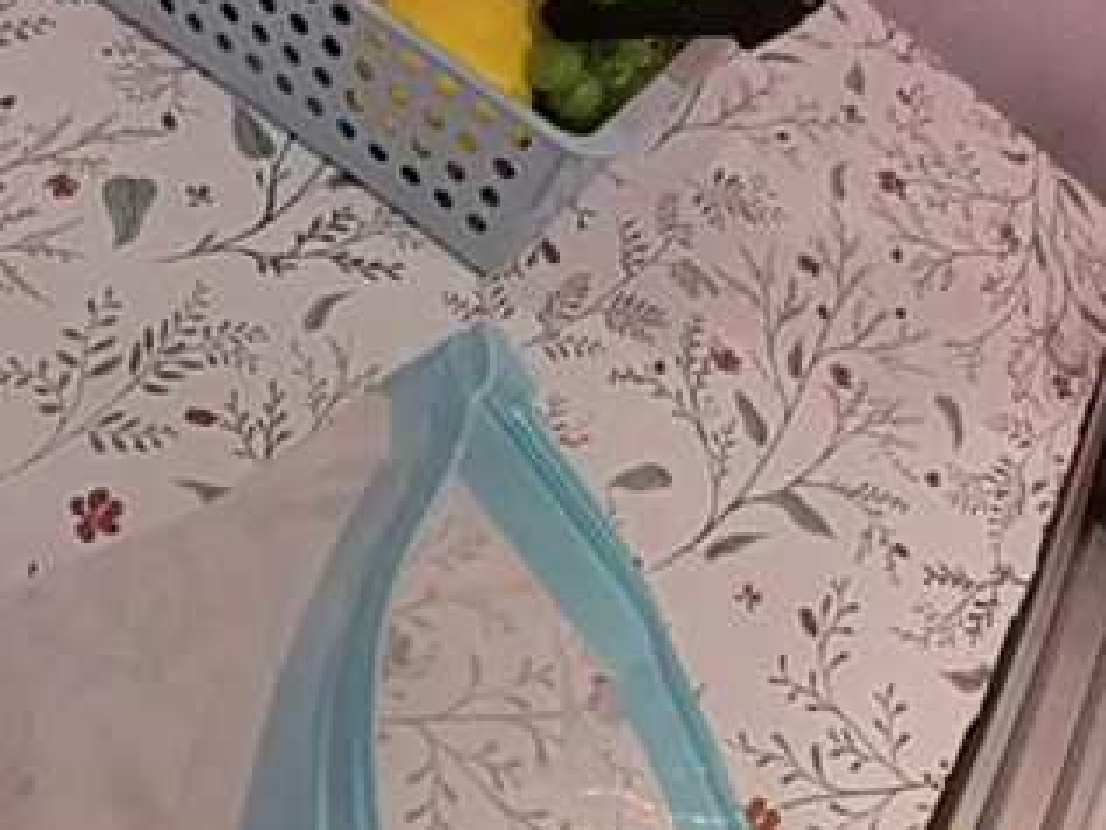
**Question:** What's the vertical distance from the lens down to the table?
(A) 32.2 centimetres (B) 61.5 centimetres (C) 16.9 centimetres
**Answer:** A

